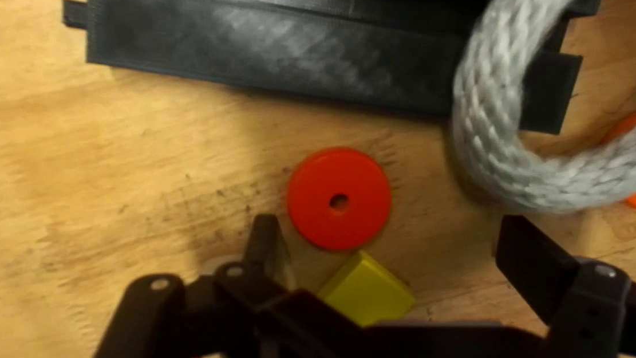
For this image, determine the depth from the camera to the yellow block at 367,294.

Roughly 0.155m.

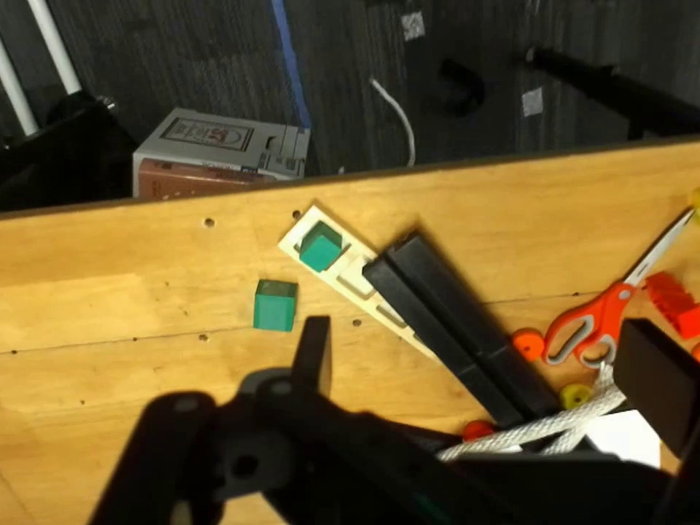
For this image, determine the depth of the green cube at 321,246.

Roughly 0.474m.

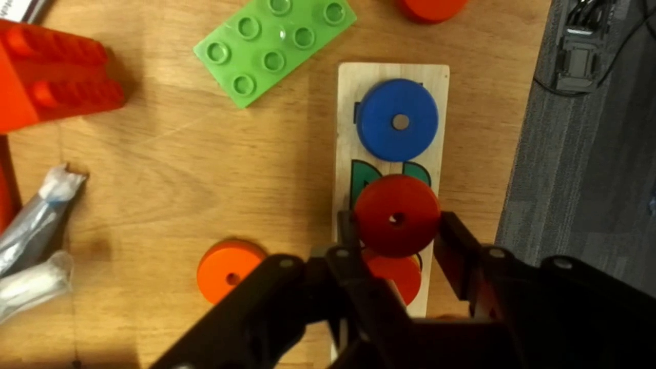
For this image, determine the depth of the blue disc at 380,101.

Roughly 0.172m.

